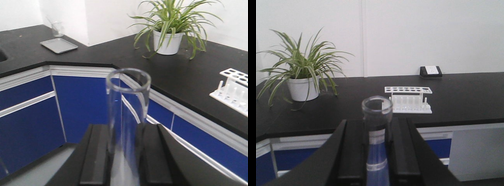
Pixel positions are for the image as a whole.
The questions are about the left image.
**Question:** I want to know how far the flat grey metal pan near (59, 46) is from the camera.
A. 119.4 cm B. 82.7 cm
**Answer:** A

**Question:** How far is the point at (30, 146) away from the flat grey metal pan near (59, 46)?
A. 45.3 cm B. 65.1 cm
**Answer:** B

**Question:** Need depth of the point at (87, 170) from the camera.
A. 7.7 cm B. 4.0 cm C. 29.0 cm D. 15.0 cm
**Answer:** A

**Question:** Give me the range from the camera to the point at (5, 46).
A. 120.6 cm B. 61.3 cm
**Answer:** A

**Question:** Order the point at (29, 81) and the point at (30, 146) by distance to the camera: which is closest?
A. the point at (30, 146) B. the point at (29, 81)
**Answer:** B

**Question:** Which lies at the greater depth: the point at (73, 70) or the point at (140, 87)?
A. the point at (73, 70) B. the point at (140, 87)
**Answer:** A

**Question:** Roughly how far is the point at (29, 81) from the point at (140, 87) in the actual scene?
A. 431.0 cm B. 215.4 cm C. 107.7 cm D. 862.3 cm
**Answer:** C

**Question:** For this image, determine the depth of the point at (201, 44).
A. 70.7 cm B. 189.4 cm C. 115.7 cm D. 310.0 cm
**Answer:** C

